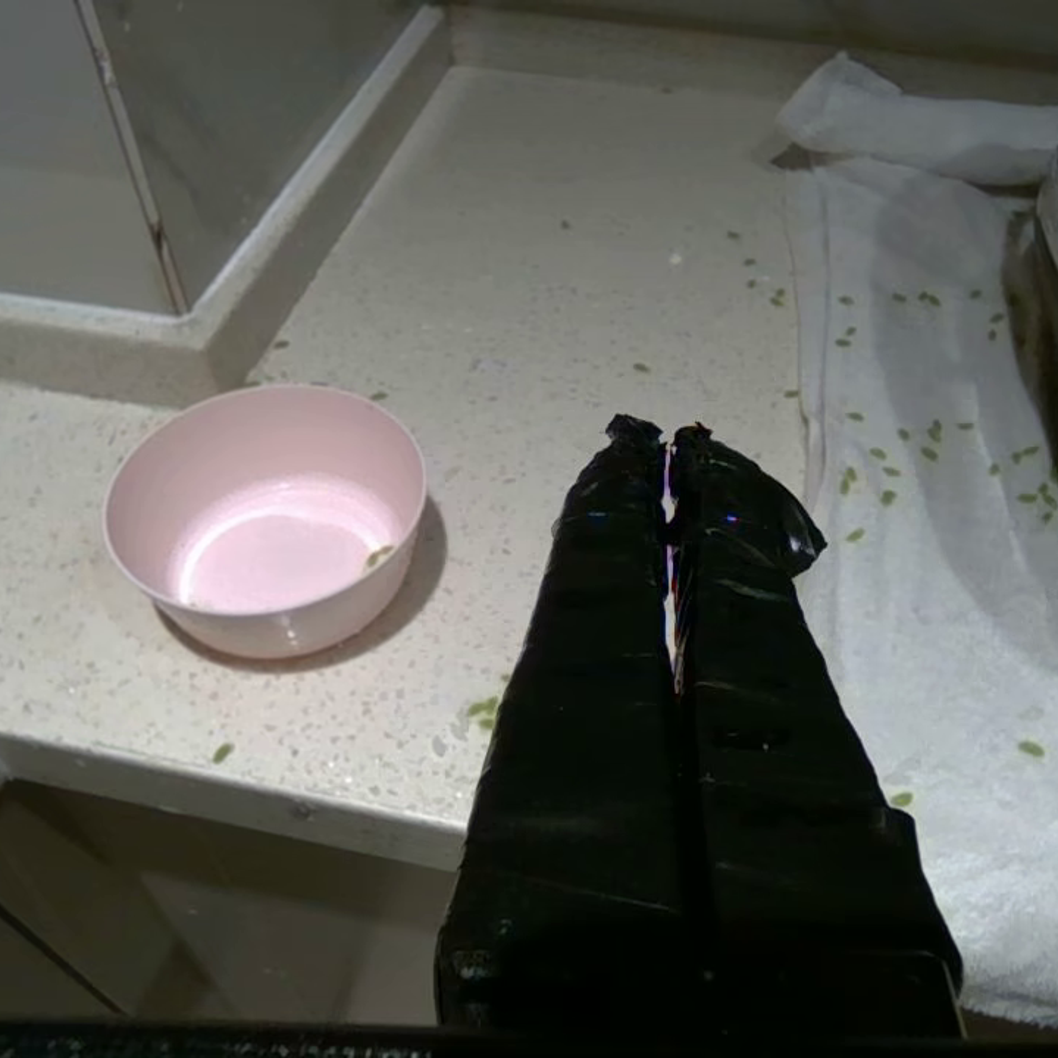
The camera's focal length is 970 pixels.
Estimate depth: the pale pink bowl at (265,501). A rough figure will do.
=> 42 cm
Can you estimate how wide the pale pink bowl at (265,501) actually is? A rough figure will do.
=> 12 cm
